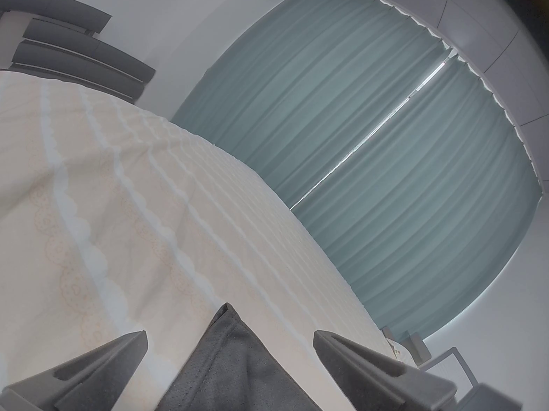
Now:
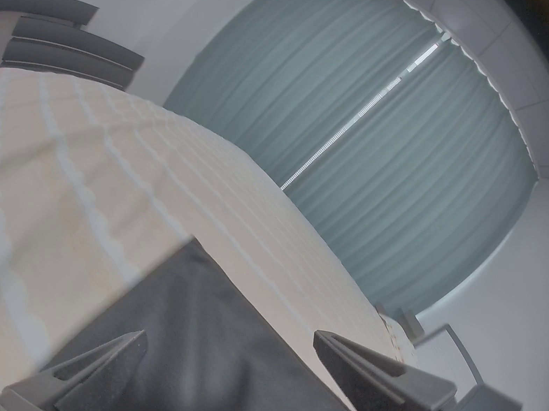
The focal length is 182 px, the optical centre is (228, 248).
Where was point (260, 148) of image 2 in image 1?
[269, 168]
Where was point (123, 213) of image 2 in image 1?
[144, 281]
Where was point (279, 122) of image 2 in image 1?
[289, 142]
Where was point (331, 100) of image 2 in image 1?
[342, 120]
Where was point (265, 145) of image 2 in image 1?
[274, 165]
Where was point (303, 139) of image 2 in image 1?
[314, 159]
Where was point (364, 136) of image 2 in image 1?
[374, 158]
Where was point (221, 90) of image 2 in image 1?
[232, 107]
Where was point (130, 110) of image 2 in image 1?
[143, 128]
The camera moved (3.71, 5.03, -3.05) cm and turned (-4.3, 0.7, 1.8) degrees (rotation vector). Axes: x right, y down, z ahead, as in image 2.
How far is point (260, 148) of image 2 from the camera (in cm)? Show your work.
Same point in image 1: (269, 168)
Lens distortion: too large to triangulate
Depth ≈ 135.7 cm
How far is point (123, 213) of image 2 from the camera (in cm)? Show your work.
Same point in image 1: (144, 281)
Lens distortion: too large to triangulate
Depth ≈ 15.7 cm
